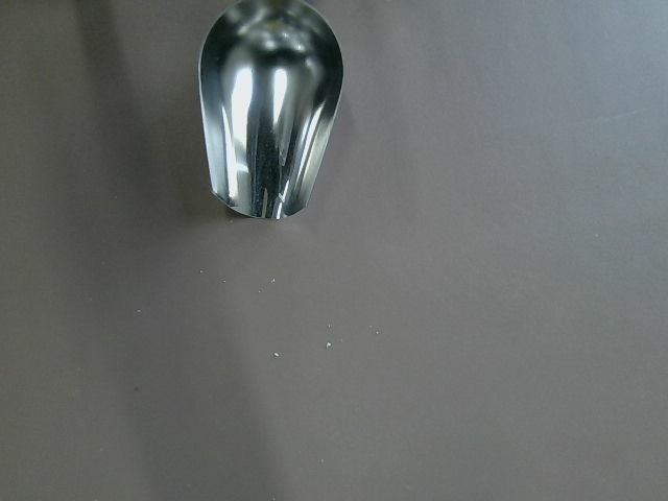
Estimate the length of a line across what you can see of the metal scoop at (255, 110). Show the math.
Actual size ≈ 9.1 cm
Edges: (201, 110), (336, 110)
Apparent size = 336 - 201 = 135 px
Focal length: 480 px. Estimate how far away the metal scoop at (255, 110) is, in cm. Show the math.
Distance = focal length * actual size / apparent size = 480 * 9.1 / 135 = 32.4 cm
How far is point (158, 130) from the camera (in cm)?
35.6
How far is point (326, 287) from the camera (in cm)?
36.2
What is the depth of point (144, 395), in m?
0.357
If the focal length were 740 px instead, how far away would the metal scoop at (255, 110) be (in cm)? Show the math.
Distance = focal length * actual size / apparent size = 740 * 9.1 / 135 = 49.9 cm
